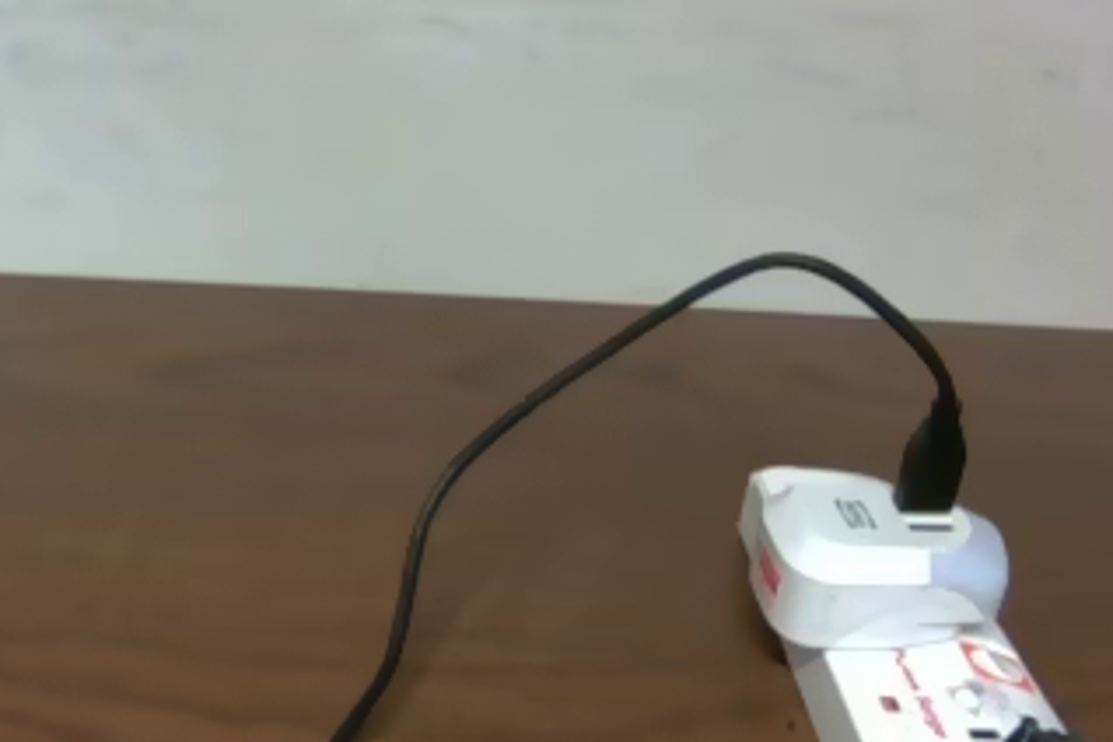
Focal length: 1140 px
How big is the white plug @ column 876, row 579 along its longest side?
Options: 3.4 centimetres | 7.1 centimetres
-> 7.1 centimetres
